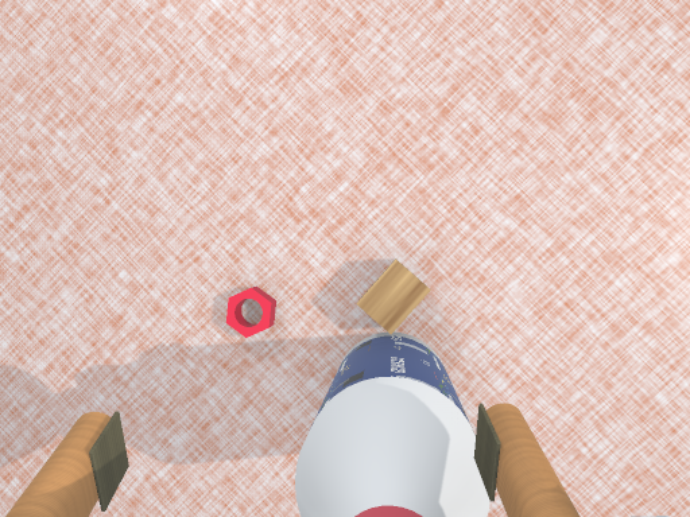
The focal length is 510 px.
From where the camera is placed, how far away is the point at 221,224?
313mm

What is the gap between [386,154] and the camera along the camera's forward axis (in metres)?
0.303

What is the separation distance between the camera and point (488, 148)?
0.977 feet

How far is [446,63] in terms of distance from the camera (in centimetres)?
30.0

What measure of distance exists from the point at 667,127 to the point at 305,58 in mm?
212

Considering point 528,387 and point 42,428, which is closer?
point 528,387

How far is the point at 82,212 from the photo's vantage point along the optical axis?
0.321 meters

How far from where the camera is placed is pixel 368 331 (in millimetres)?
305

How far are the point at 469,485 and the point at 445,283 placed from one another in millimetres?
154

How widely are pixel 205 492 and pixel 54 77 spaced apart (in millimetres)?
276

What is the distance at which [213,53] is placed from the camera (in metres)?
0.312

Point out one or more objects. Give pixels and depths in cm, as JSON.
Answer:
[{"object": "bottle", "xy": [390, 439], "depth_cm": 15.6}, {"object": "block", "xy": [392, 296], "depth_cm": 27.3}, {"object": "nut", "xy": [237, 317], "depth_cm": 30.3}]

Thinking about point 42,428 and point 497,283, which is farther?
point 42,428

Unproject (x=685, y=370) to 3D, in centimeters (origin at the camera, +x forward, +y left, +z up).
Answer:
(28.9, -19.2, -6.3)

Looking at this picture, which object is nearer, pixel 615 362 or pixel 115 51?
pixel 615 362

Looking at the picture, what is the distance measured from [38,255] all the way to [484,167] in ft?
0.922

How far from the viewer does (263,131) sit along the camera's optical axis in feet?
1.017

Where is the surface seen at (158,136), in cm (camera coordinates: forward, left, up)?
(31.6, 11.5, 7.5)
